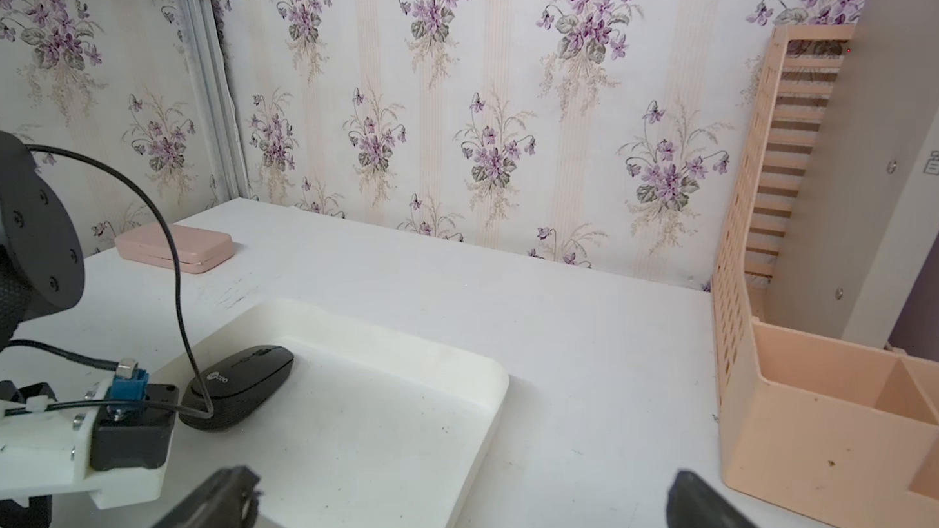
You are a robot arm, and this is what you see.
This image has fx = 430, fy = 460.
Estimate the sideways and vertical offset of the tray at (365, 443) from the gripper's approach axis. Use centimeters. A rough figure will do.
Left by 6 centimeters, then down by 19 centimeters.
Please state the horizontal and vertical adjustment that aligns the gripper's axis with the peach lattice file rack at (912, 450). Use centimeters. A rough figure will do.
Right by 25 centimeters, then down by 11 centimeters.
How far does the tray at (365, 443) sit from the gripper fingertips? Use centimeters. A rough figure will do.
27 centimeters.
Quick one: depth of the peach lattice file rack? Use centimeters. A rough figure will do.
24 centimeters.
